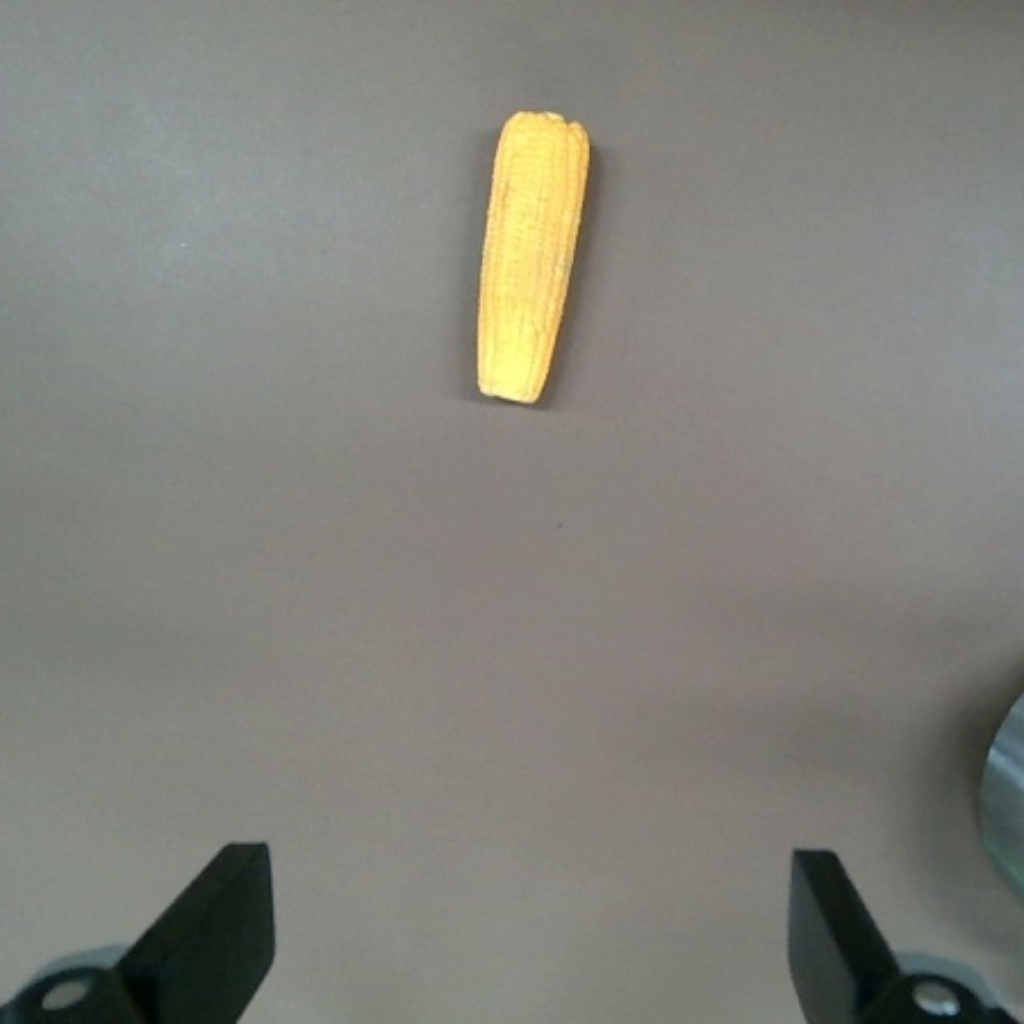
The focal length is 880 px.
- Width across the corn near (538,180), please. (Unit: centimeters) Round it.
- Somewhere near 5 cm.
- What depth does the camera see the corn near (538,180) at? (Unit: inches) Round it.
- It's about 18 in away.
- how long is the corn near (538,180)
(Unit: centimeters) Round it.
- Around 15 cm, longest side.
